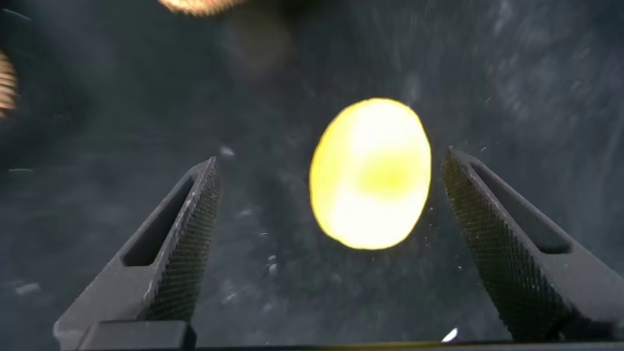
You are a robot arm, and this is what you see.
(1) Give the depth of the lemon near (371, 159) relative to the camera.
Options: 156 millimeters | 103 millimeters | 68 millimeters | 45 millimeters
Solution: 156 millimeters
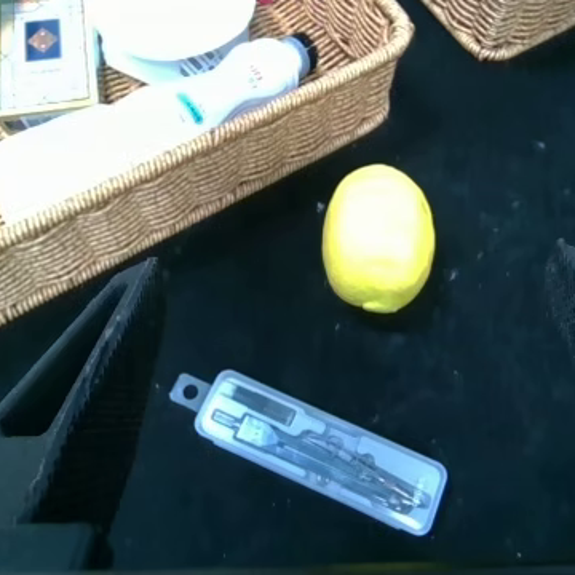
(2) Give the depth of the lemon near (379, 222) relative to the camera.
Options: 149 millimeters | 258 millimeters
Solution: 258 millimeters
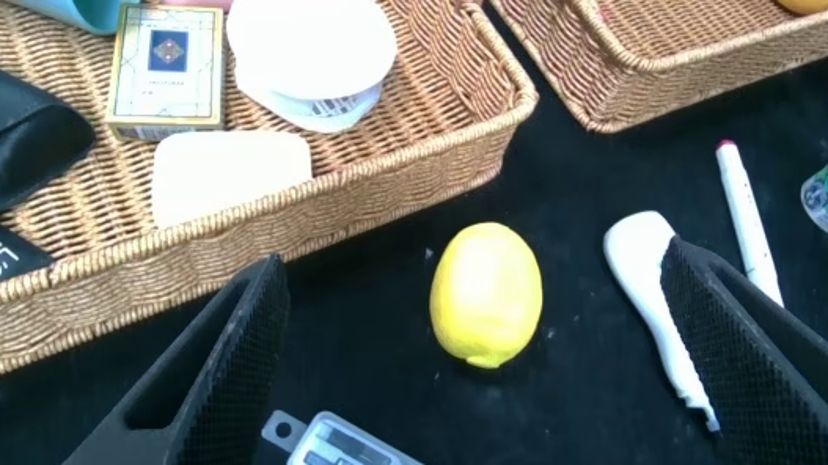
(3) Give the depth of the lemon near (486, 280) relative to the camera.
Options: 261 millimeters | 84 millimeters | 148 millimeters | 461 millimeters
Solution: 261 millimeters
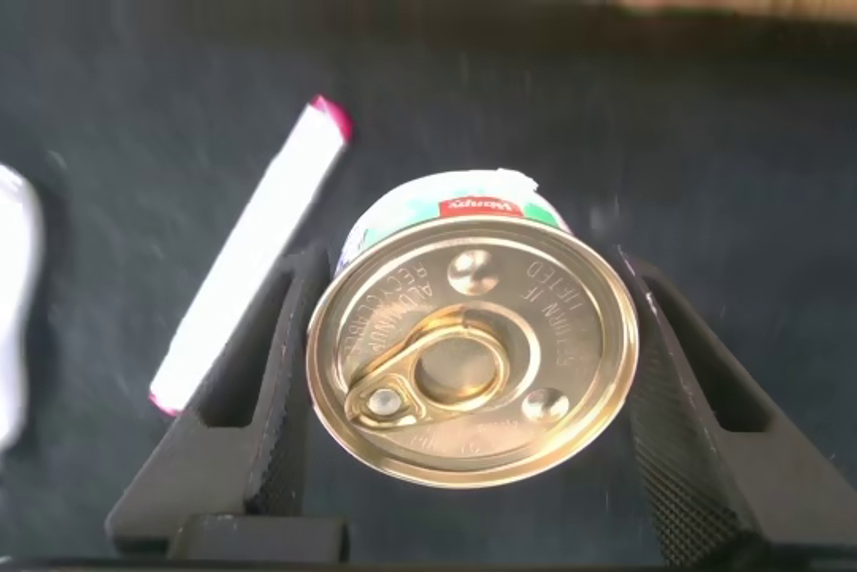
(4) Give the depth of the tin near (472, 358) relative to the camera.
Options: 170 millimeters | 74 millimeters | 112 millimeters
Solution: 112 millimeters
